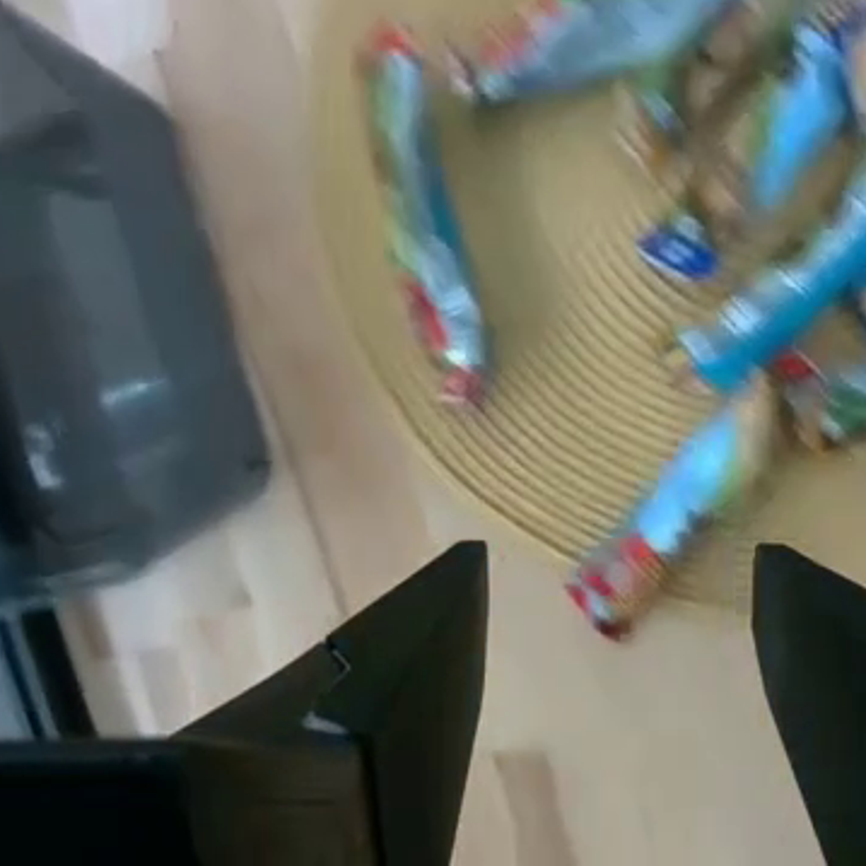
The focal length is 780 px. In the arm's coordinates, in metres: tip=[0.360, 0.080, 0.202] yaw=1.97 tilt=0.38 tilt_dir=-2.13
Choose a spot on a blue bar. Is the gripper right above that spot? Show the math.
Blue bar: at (676, 502)
Going straight down, the gripper lands at: (689, 474)
Error right in the image ~ -0.004 m
Error up in the image ~ -0.010 m
Image right, in the arm's axes = (cos(yaw), sin(yaw)) = (cos(1.97), sin(1.97)) = (-0.389, 0.921)
Image up, in the arm's axes = (-sin(yaw), cos(yaw)) = (-0.921, -0.389)
Move = error right * image right + error up * image up = -0.004 * (-0.389, 0.921) + (-0.010) * (-0.921, -0.389) = (0.011, 0.000) m
Goal = tip + move = (0.360, 0.080) + (0.011, 0.000) = (0.371, 0.080) m
Length of the move = sqrt(0.011**2 + 0.000**2) = 0.011 m
Lined up (within 0.02 m)? 0.011 < 0.02, so yes
